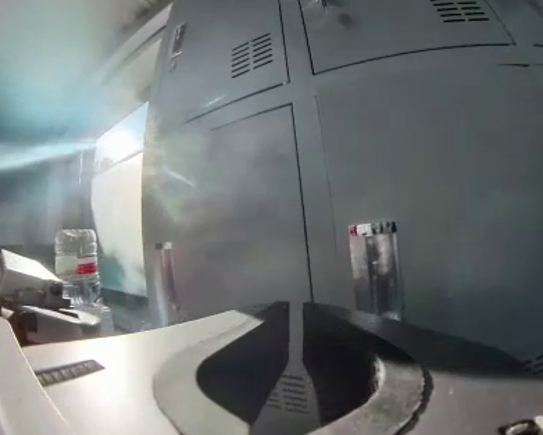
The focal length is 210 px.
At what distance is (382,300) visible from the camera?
0.178m

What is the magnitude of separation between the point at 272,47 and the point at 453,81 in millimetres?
230

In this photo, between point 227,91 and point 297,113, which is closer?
point 297,113

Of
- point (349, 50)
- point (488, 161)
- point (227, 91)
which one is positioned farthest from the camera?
point (227, 91)

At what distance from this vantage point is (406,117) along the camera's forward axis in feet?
0.547

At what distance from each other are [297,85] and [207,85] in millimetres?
154

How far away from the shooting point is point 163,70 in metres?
0.349

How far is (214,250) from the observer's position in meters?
0.269

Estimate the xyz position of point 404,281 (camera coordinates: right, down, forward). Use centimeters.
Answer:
(12.2, 6.2, 16.9)

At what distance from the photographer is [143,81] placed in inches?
59.41

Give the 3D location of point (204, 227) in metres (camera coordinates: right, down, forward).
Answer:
(-0.088, 0.013, 0.276)

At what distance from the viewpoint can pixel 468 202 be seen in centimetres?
14.2

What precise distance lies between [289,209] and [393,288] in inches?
5.17

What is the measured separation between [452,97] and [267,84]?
8.50 inches

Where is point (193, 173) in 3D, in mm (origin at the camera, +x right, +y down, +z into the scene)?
(-111, -61, 289)

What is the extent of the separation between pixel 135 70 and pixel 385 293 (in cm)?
214.6

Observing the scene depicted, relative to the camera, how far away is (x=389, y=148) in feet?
0.577

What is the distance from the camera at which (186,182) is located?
294 millimetres

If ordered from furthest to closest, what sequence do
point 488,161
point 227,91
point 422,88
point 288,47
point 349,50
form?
1. point 227,91
2. point 288,47
3. point 349,50
4. point 422,88
5. point 488,161

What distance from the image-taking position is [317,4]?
0.678ft

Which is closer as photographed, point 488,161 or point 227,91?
point 488,161

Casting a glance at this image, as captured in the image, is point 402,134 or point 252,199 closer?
point 402,134

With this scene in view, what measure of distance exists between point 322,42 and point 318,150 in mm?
148
